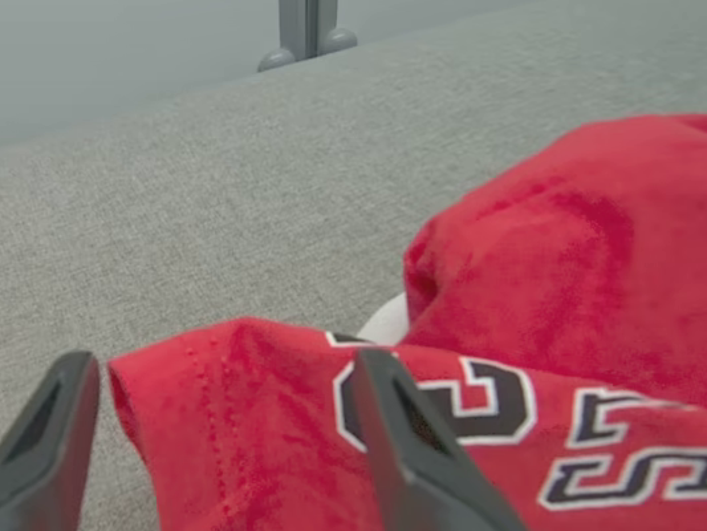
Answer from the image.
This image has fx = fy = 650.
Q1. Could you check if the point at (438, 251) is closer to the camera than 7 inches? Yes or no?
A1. yes

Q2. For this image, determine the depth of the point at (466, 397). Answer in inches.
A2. 4.3 inches

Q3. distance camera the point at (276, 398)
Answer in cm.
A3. 11.3 centimetres

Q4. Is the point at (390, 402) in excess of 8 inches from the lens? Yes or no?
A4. no

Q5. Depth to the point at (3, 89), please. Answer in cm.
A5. 52.7 centimetres

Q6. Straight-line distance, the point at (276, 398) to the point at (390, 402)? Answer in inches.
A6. 1.1 inches

